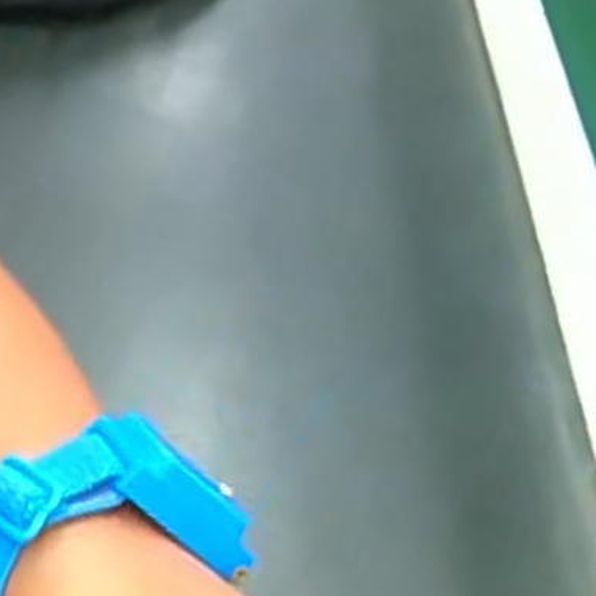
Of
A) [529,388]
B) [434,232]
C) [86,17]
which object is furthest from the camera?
[86,17]

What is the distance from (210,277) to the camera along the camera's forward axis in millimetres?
500

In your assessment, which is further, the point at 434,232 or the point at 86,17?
the point at 86,17

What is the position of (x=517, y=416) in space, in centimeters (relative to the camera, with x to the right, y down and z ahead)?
(7.7, 4.1, 40.6)

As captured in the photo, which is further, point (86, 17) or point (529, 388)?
point (86, 17)

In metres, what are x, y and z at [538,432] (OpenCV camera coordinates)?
(0.083, 0.046, 0.400)

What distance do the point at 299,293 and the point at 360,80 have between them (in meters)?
0.11

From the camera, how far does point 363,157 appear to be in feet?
1.62

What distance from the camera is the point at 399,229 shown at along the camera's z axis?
1.532ft

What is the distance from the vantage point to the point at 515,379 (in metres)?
0.41

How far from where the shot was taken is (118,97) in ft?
1.66

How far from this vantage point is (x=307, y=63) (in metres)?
0.53

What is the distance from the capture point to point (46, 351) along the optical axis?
0.971 ft

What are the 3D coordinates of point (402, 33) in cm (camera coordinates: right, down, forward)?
(5.0, -12.6, 53.1)

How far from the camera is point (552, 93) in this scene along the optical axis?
499mm

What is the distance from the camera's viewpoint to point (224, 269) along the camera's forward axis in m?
0.50

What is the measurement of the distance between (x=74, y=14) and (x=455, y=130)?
188 millimetres

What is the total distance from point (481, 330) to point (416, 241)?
5.2 cm

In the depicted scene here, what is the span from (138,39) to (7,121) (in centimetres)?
7.1

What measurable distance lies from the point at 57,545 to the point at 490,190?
29.2 centimetres

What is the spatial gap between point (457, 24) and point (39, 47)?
197 millimetres

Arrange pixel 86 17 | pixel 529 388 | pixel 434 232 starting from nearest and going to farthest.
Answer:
pixel 529 388 → pixel 434 232 → pixel 86 17
